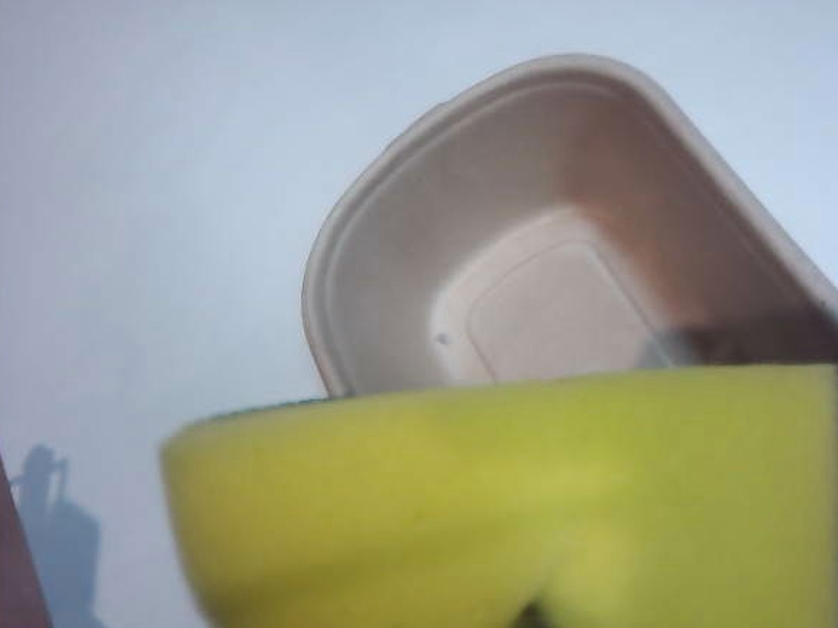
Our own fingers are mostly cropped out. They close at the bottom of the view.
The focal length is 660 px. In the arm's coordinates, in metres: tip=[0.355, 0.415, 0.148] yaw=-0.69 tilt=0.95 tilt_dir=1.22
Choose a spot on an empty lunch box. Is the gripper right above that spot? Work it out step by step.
Empty lunch box: at (420, 185)
Spot straight below the gripper: (579, 586)
Offset right in the image ≈ -0.033 m
Offset up in the image ≈ 0.111 m
Image right, in the arm's axes = (cos(yaw), sin(yaw)) = (cos(-0.69), sin(-0.69)) = (0.771, -0.637)
Image up, in the arm's axes = (-sin(yaw), cos(yaw)) = (0.637, 0.771)
Move = offset right · image right + offset up · image up = -0.033 · (0.771, -0.637) + 0.111 · (0.637, 0.771) = (0.045, 0.107) m
Target = tip + move = (0.355, 0.415) + (0.045, 0.107) = (0.400, 0.522) m
Length of the move = √(0.045² + 0.107²) = 0.116 m
Lined up (within 0.02 m)? 0.116 ≥ 0.02, so no
